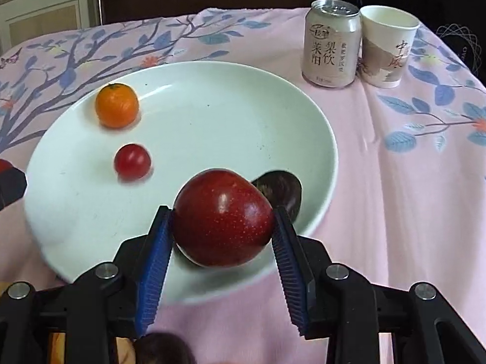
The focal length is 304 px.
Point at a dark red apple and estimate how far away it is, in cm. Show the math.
Pixel: (223, 218)
Opposite edges: (172, 217), (273, 217)
Apparent size = 273 - 172 = 101 px
Actual size ≈ 3.9 cm
Depth = focal length × actual size / apparent size = 304 × 3.9 / 101 = 11.7 cm
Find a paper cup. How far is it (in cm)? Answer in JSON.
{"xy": [388, 46], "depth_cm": 28.5}
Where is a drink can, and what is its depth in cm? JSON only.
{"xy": [331, 44], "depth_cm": 29.4}
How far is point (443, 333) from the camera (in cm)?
4.7
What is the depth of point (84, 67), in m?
0.41
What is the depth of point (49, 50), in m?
0.48
